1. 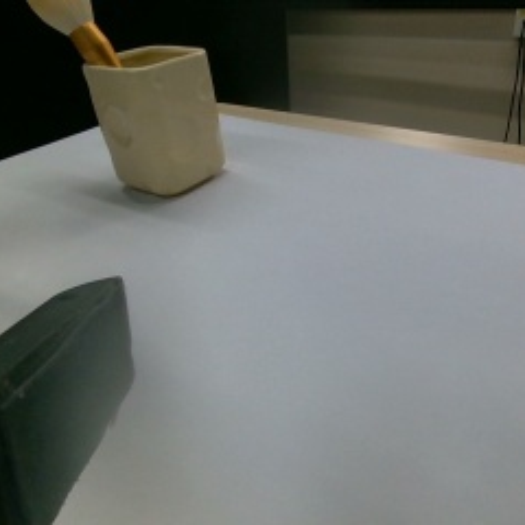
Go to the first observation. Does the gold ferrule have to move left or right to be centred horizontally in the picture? right
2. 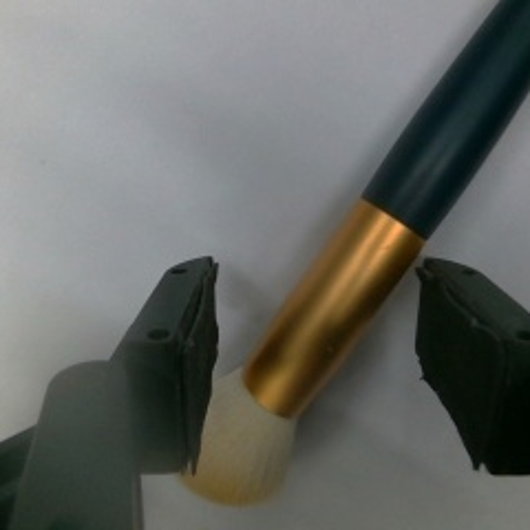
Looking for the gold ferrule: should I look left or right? right
